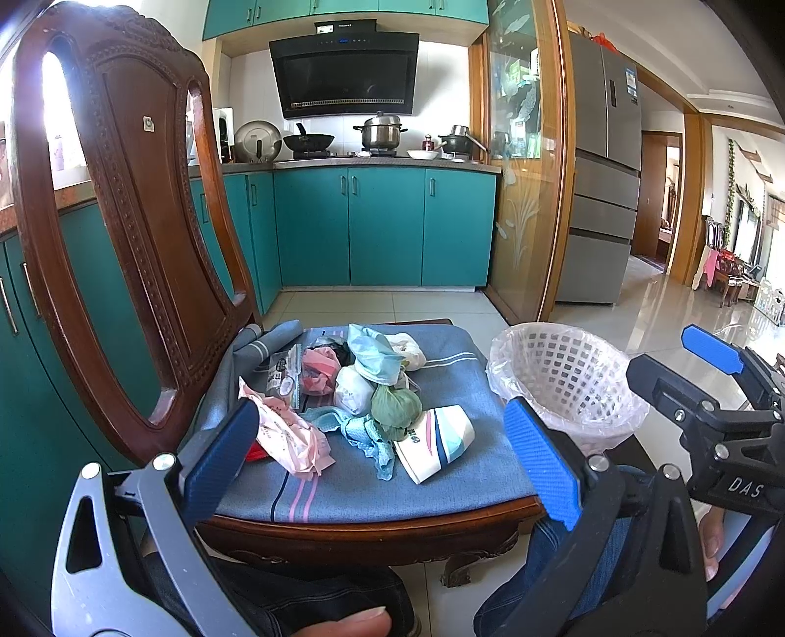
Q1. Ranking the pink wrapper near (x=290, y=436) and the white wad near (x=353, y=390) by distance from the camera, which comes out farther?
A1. the white wad

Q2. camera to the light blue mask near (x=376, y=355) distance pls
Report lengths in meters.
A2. 0.356 meters

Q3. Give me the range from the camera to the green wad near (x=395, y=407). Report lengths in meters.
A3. 0.331 meters

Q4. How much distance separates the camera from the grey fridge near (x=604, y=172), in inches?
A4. 51.9 inches

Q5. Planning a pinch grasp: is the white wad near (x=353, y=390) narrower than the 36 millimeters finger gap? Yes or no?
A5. no

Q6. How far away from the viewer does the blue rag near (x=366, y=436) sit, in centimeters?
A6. 32.9 centimeters

